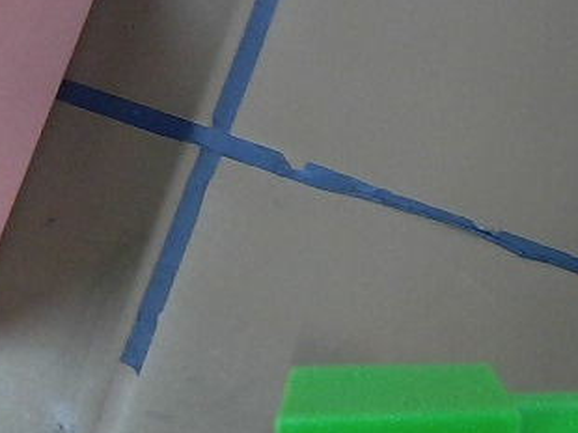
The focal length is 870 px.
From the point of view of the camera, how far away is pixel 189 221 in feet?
1.266

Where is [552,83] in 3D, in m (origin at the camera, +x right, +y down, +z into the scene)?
(0.115, -0.058, 0.369)

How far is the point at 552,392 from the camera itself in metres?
0.357

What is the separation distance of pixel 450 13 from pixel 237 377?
0.184m

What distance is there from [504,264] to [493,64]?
0.088 meters

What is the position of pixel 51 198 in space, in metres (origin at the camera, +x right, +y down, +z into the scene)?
(-0.103, -0.008, 0.396)

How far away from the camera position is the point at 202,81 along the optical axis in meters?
0.391

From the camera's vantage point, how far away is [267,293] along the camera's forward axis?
0.378m

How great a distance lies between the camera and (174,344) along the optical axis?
38.2cm

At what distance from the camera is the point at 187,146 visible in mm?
389

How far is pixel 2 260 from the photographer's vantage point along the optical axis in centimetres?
39.6

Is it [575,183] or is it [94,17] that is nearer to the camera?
[575,183]

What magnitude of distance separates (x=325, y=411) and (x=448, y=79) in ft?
0.874

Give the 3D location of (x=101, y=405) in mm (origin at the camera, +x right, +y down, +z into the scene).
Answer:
(-80, 81, 384)

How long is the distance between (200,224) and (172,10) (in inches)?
3.83

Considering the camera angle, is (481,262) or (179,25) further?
(179,25)

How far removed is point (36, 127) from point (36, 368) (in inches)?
4.07

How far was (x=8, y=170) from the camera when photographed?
0.373 meters

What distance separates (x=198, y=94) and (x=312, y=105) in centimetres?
5.1

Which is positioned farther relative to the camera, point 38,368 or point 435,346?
point 38,368

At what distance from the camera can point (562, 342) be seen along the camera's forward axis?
358mm
